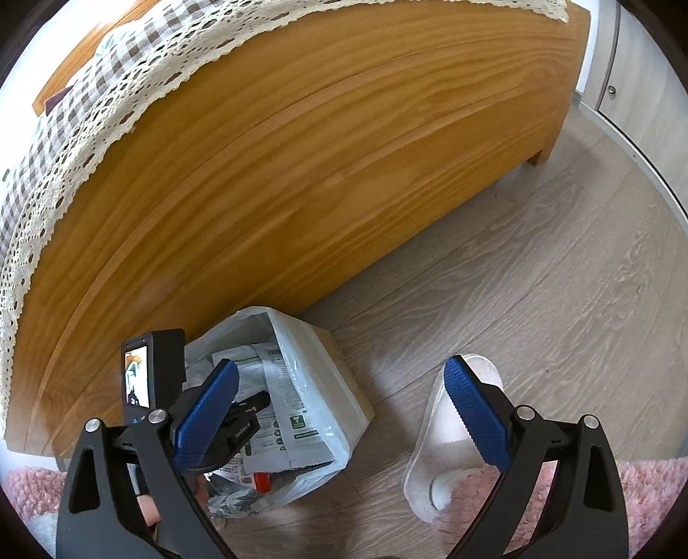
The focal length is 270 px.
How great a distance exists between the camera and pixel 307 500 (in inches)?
13.34

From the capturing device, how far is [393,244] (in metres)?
0.378

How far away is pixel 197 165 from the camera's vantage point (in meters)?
0.133

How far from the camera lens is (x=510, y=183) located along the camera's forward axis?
448 mm

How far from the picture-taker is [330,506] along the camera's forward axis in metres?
0.328

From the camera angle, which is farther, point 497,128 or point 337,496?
point 337,496

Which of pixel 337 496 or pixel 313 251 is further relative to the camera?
pixel 337 496

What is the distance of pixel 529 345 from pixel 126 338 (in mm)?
554

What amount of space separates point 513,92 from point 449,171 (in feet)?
0.475

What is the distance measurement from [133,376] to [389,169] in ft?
0.931

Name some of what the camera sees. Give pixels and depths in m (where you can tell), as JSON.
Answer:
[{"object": "pale slipper", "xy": [447, 430], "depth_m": 0.276}, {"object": "cupboard door", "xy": [624, 86]}, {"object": "packet", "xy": [275, 387], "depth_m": 0.265}, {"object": "pink fluffy rug", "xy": [645, 495]}]

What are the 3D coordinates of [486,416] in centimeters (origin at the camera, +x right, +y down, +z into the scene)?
(5.0, 4.5, 7.3)

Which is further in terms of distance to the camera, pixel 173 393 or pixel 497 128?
pixel 497 128

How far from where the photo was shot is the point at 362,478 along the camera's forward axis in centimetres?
33.8

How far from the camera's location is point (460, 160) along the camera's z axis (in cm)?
27.8

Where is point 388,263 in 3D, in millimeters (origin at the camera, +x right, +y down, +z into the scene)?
(80, -36, 451)

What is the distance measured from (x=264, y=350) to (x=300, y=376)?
85mm

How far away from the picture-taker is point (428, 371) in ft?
1.238
